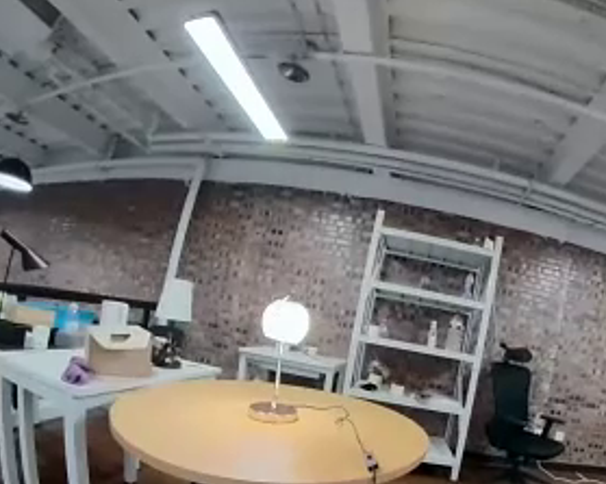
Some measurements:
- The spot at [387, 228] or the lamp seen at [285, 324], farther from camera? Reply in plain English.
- The more distant is the spot at [387, 228].
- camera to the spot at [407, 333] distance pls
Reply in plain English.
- 2.8 m from the camera.
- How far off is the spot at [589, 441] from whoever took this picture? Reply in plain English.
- Somewhere near 1.9 m.
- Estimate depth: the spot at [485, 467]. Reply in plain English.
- I'd say 2.0 m.
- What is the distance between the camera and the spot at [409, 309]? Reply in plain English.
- Close to 2.9 m.
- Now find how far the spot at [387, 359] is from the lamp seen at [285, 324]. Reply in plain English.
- Estimated: 2.2 m.
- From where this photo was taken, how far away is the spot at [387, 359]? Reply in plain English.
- About 2.8 m from the camera.
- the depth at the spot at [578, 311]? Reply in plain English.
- Depth: 2.3 m.
